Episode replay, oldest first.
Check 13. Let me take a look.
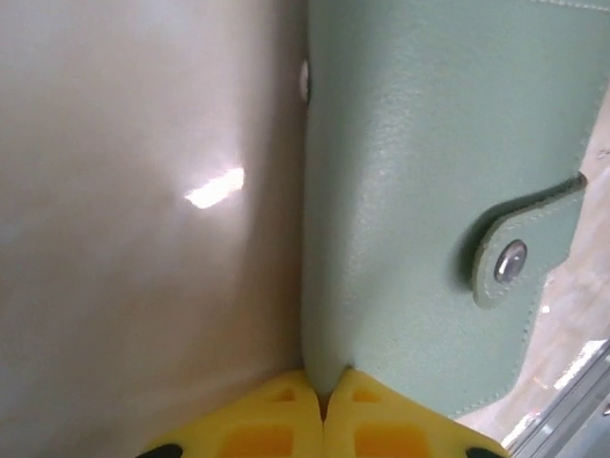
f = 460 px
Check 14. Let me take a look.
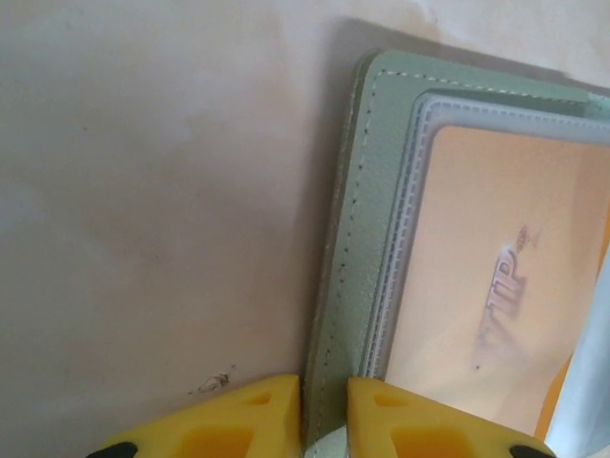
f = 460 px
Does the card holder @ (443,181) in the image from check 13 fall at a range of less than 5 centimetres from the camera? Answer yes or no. no
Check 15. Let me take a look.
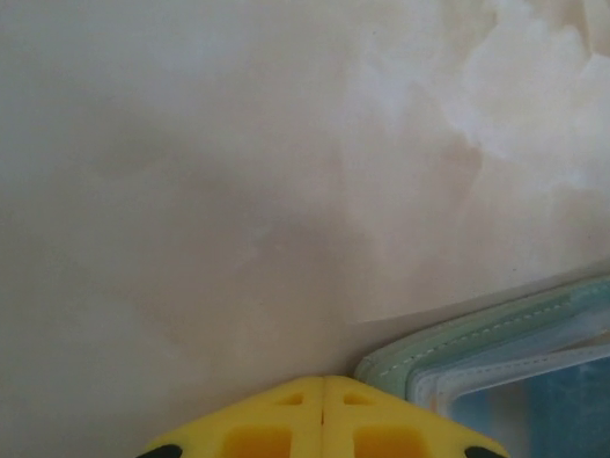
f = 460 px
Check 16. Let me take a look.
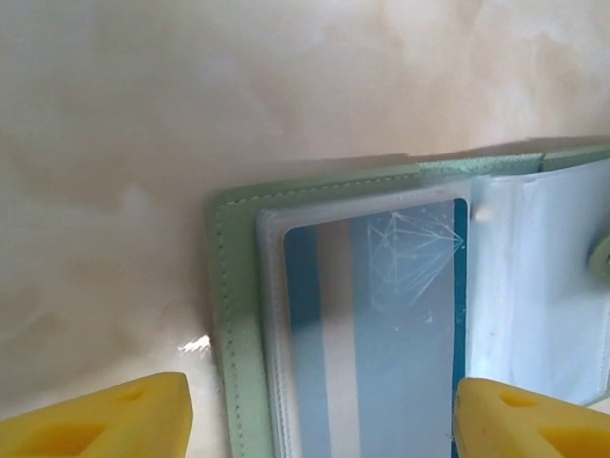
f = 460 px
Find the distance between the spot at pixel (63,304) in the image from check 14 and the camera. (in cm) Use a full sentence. The depth of the spot at pixel (63,304) in the image from check 14 is 7.0 centimetres.
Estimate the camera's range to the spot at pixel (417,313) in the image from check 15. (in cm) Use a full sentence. The spot at pixel (417,313) in the image from check 15 has a depth from the camera of 9.1 centimetres.
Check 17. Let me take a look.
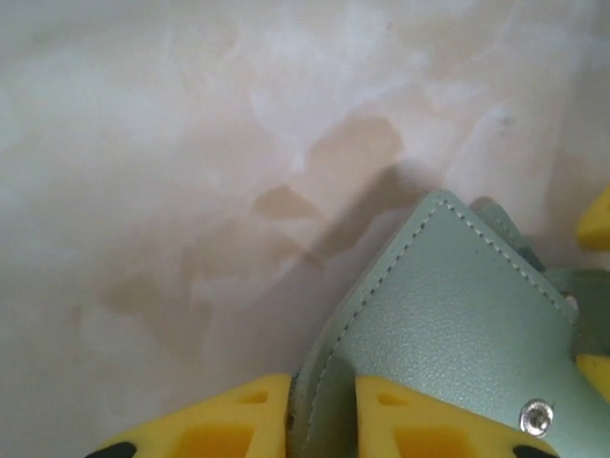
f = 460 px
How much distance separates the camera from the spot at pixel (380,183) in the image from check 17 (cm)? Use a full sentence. Relative to the camera, the spot at pixel (380,183) in the image from check 17 sits at a depth of 11.0 centimetres.
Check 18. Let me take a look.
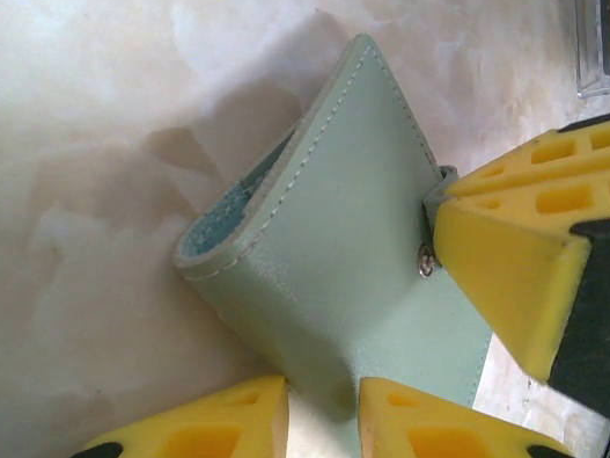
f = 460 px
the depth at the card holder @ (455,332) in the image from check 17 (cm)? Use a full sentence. The depth of the card holder @ (455,332) in the image from check 17 is 9.7 centimetres.
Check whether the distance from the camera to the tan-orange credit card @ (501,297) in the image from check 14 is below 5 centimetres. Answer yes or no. no
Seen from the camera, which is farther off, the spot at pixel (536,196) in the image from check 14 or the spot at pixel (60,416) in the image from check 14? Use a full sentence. Ranking the spot at pixel (536,196) in the image from check 14 and the spot at pixel (60,416) in the image from check 14 by depth, the farther comes out as the spot at pixel (536,196) in the image from check 14.
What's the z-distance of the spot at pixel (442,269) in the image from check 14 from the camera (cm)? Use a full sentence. The distance from the camera to the spot at pixel (442,269) in the image from check 14 comes out to 9.2 centimetres.
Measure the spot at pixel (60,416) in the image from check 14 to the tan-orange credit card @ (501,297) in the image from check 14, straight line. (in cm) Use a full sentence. The distance of the spot at pixel (60,416) in the image from check 14 from the tan-orange credit card @ (501,297) in the image from check 14 is about 9.0 centimetres.
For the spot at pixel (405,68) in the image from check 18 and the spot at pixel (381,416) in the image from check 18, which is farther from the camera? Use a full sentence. Between the spot at pixel (405,68) in the image from check 18 and the spot at pixel (381,416) in the image from check 18, the one lying at greater depth is the spot at pixel (405,68) in the image from check 18.
